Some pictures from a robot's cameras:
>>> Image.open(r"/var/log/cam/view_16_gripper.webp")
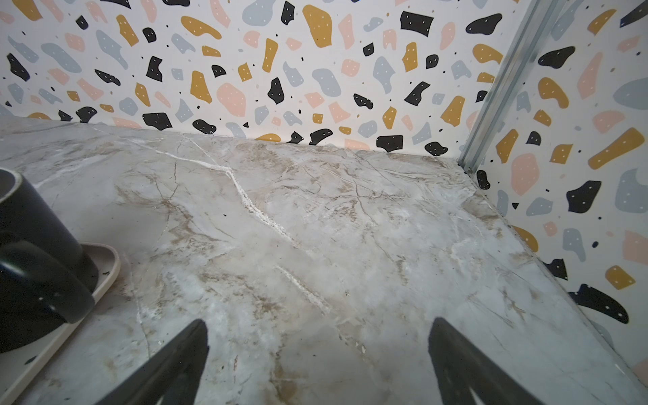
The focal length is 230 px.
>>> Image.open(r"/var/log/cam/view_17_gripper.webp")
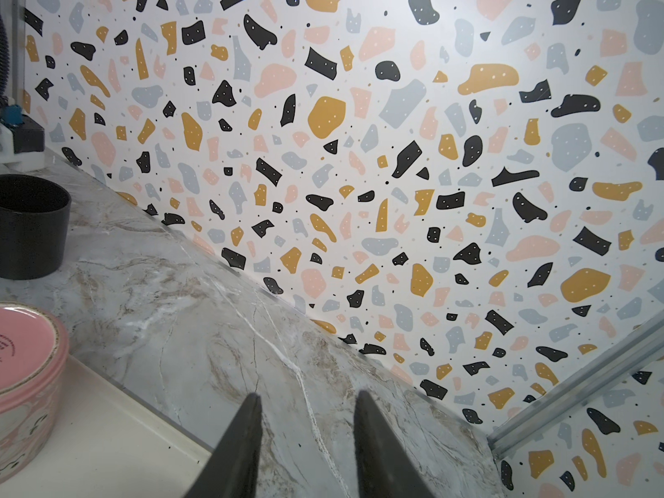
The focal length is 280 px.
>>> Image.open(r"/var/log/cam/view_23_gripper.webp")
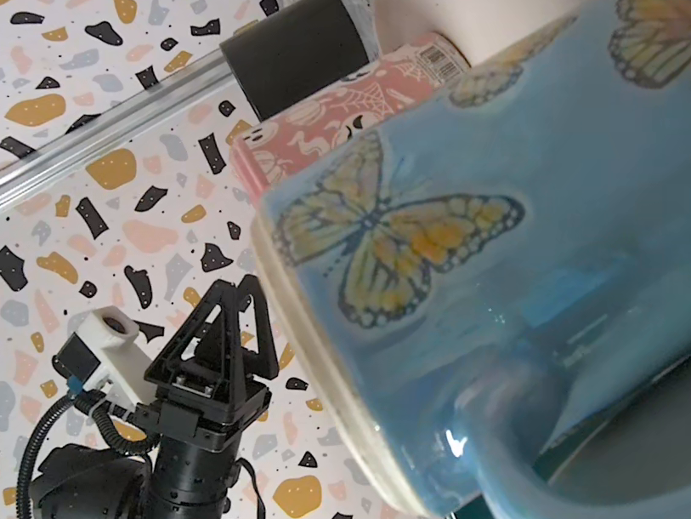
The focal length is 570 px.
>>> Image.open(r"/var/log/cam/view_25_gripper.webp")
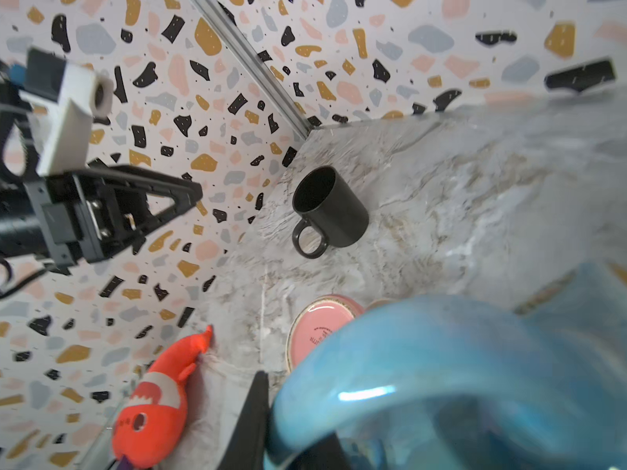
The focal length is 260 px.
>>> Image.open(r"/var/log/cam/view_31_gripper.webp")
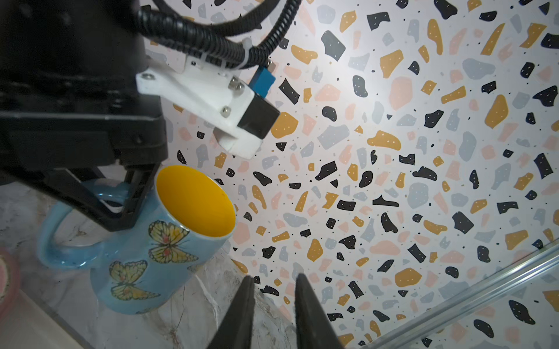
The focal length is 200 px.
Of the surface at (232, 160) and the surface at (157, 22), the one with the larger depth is the surface at (232, 160).
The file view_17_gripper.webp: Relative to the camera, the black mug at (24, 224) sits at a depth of 29 centimetres.
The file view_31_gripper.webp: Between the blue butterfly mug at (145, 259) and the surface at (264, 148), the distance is 36 centimetres.
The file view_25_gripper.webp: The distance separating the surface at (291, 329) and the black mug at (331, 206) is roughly 18 centimetres.
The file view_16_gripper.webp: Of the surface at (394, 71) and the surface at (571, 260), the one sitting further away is the surface at (394, 71).
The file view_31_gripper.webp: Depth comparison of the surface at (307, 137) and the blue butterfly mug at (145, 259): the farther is the surface at (307, 137).
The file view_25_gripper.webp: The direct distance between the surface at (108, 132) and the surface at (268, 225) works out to 38 centimetres.
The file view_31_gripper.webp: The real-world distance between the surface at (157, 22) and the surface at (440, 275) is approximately 72 centimetres.
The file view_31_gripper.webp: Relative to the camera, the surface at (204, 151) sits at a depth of 50 centimetres.
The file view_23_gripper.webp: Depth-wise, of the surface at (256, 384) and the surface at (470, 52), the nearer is the surface at (470, 52).
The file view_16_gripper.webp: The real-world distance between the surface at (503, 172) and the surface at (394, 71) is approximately 26 centimetres.
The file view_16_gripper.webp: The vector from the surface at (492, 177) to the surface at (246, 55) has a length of 51 centimetres.
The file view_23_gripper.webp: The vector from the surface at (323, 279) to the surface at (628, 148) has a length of 6 centimetres.
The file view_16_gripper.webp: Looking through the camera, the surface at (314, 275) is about 23 centimetres away.
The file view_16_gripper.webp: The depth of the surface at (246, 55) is 41 centimetres.
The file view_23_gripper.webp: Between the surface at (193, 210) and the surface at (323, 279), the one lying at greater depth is the surface at (193, 210).
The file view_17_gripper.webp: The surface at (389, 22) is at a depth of 41 centimetres.
